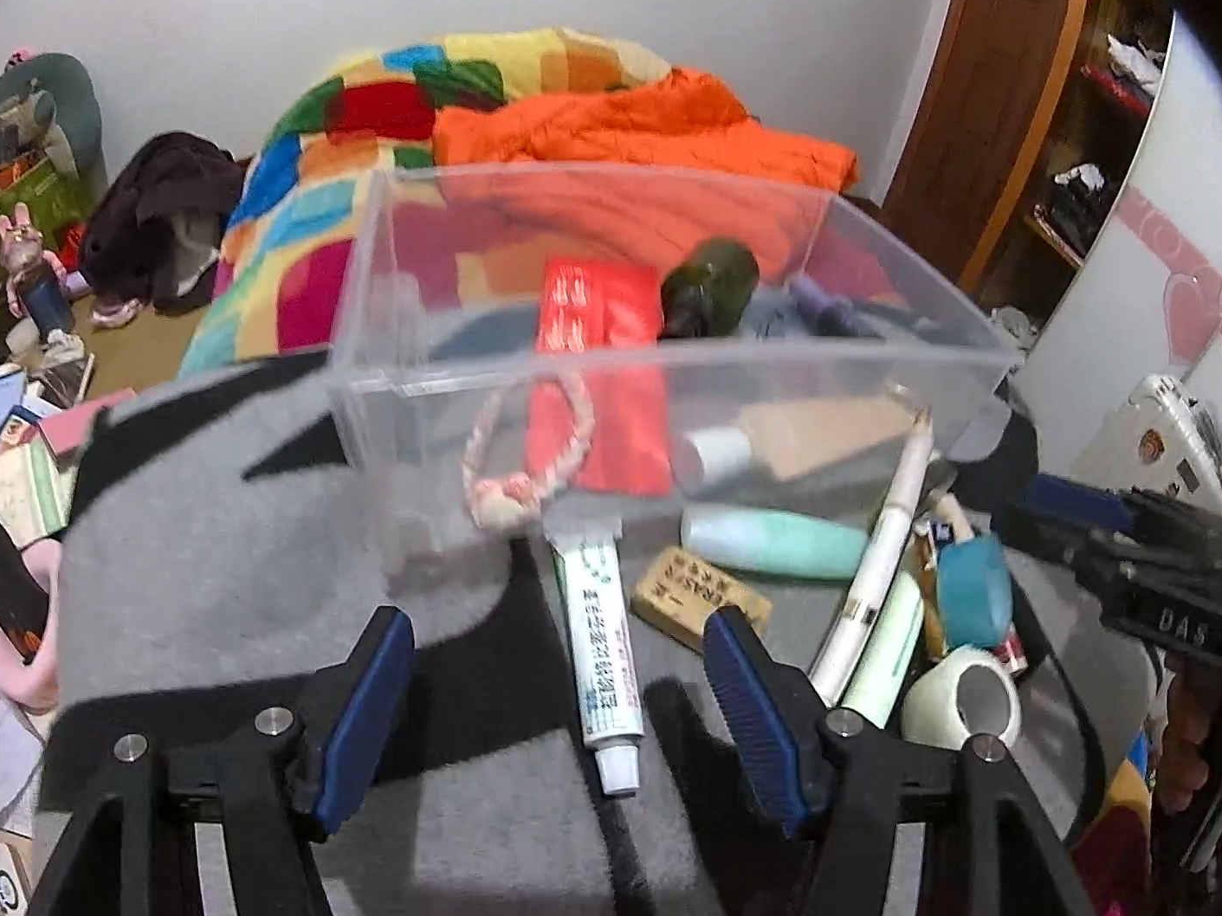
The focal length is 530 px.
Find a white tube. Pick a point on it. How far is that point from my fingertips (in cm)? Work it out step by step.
Where the fingertips would meet: at (558, 618), depth: about 13.1 cm
White tube: at (600, 657), depth: about 13.7 cm
Forward = object depth - fingertip depth = 13.7 - 13.1 = 0.6 cm
Right of the fingertips: about 1.1 cm
Down from the fingertips: about 1.3 cm
Total distance = sqrt(forward^2 + right^2 + down^2) = sqrt(0.6^2 + 1.1^2 + 1.3^2) = 1.8 cm
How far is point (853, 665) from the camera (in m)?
0.132
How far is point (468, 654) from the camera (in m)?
0.146
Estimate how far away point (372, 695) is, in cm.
8.6
